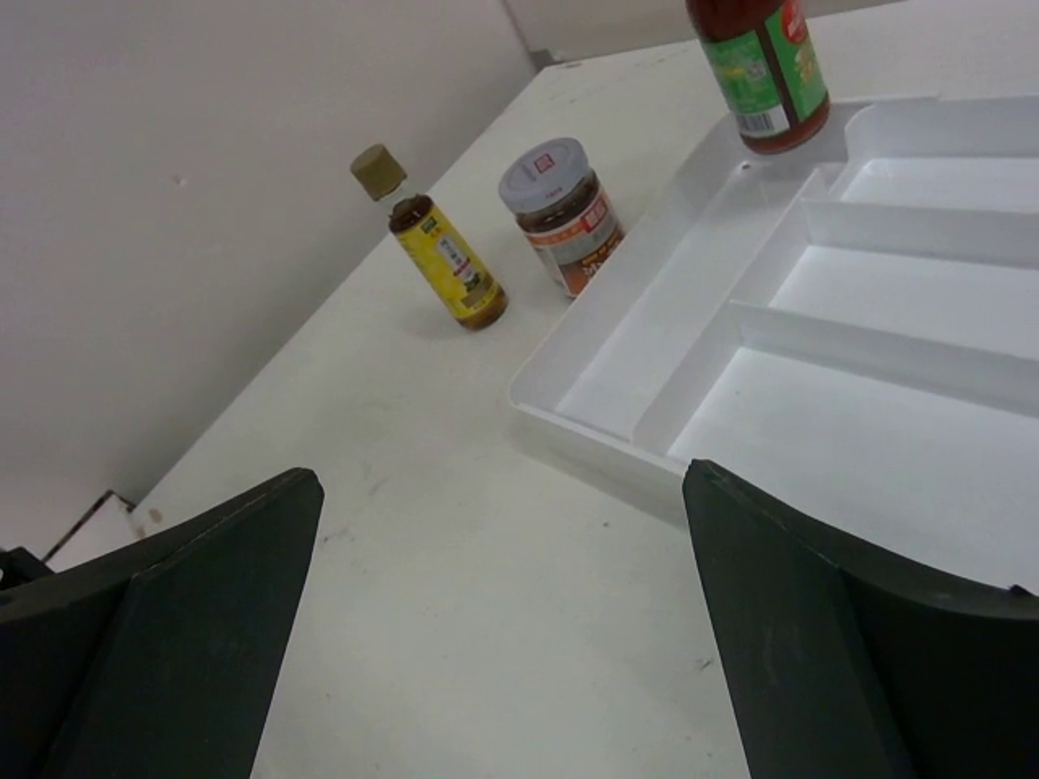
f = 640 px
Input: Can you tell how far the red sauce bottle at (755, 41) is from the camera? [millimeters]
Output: 339 millimeters.
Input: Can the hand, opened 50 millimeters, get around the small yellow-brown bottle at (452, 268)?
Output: Yes.
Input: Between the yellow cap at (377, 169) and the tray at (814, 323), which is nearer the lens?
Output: The tray.
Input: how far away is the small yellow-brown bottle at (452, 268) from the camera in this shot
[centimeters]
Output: 46.2 centimeters.
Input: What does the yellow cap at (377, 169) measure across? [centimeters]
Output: 2.8 centimeters.
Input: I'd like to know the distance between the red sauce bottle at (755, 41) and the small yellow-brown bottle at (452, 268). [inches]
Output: 9.3 inches.
